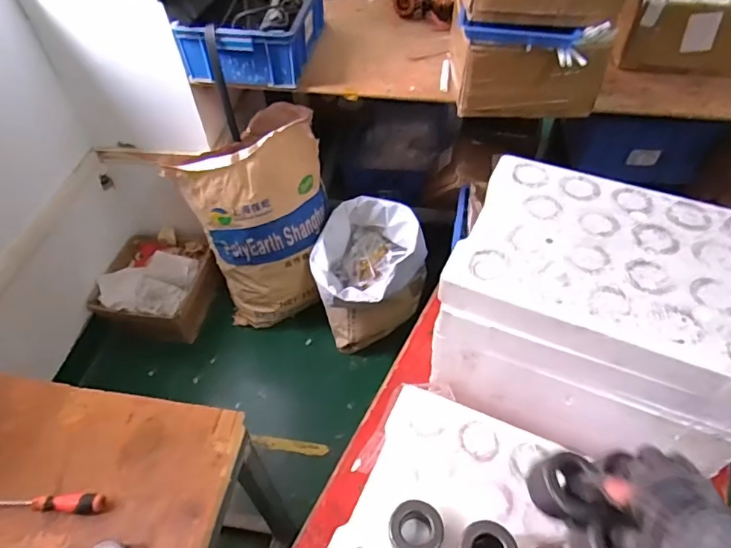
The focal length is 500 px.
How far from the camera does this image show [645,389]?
58.2 centimetres

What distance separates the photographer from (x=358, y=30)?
146.9 cm

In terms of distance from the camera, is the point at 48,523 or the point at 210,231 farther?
the point at 210,231

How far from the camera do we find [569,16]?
1031mm

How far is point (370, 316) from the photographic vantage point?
1539 mm

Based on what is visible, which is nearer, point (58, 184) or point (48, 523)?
point (48, 523)

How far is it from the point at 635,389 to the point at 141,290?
1479 millimetres

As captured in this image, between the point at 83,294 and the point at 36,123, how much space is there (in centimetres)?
51.8

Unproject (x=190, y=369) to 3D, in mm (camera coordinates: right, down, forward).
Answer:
(-565, 309, 1620)

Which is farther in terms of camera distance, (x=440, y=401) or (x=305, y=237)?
(x=305, y=237)

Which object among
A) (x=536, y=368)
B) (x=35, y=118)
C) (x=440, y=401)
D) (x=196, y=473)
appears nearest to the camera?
(x=536, y=368)

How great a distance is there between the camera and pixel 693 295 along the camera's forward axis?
581 millimetres

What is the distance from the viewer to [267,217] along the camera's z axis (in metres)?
1.387

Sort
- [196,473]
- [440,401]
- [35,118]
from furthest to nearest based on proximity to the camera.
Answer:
1. [35,118]
2. [196,473]
3. [440,401]

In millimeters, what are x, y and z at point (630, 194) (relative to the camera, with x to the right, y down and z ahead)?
(368, -110, 699)

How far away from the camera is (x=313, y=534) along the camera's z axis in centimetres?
70.6

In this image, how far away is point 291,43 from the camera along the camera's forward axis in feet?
3.876

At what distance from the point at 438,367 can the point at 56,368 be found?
1.264m

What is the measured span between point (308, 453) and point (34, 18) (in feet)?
4.379

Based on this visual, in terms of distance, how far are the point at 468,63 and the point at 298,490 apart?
1186 millimetres

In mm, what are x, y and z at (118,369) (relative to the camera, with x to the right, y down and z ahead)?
(-766, 297, 1560)

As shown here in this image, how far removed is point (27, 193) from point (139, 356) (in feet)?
1.863

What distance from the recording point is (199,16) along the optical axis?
115.9cm
